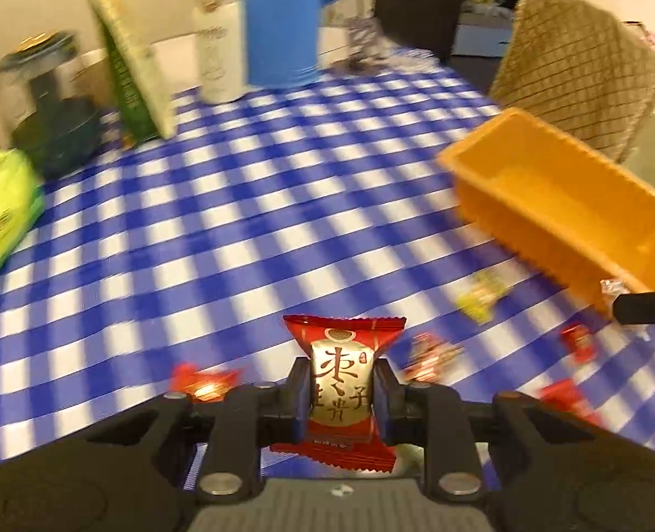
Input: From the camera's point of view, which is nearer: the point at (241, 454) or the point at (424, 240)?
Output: The point at (241, 454).
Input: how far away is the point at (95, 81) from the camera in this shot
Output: 412 millimetres.
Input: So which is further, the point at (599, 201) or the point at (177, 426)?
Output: The point at (599, 201).
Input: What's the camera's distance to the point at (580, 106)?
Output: 789 millimetres.
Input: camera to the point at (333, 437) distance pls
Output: 141 millimetres.
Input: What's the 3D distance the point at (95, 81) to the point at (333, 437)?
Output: 494 millimetres.
